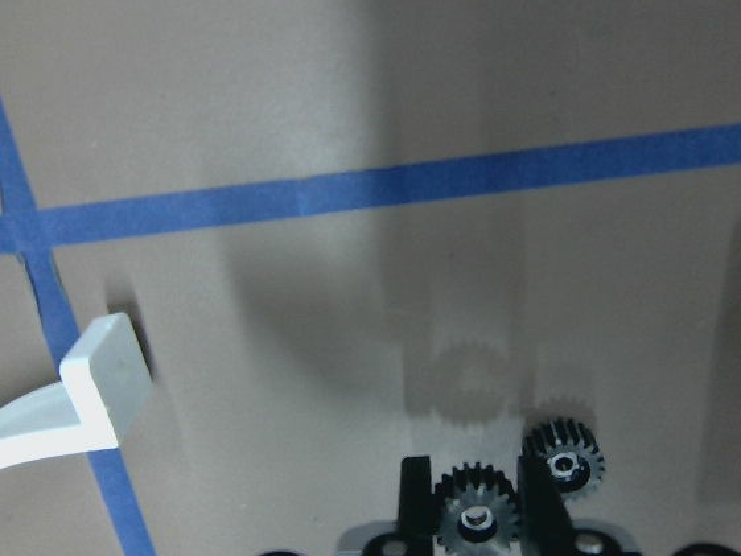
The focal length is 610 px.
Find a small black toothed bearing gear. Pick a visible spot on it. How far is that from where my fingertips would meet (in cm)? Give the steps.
Where the fingertips would meet: pixel (473, 494), depth ≈ 16.0 cm
Small black toothed bearing gear: pixel (562, 443), depth ≈ 17.0 cm
Ahead = object depth − fingertip depth = 17.0 − 16.0 = 1.0 cm
Right of the fingertips ≈ 2.5 cm
Down from the fingertips ≈ -1.1 cm
Straight-line distance = √(ahead² + right² + down²) = √(1.0² + 2.5² + (-1.1)²) = 2.9 cm
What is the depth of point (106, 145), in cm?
15.0
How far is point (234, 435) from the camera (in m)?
0.177
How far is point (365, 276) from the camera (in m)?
0.161
